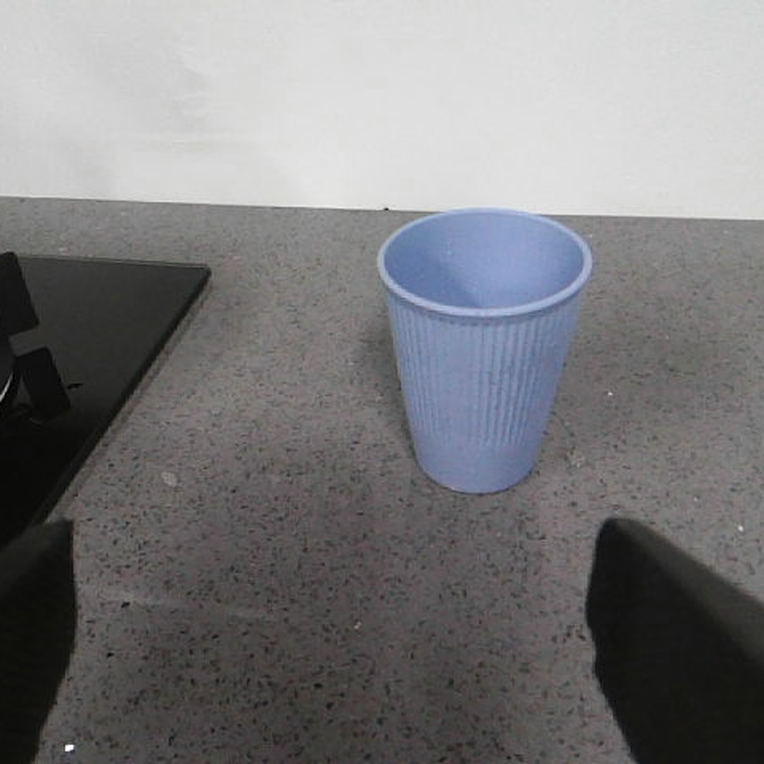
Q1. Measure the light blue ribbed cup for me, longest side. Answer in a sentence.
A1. In the real world, the longest dimension of the light blue ribbed cup is about 12.0 centimetres.

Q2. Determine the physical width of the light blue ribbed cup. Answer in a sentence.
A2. To fit around the light blue ribbed cup, the fingers should spread 6.8 centimetres.

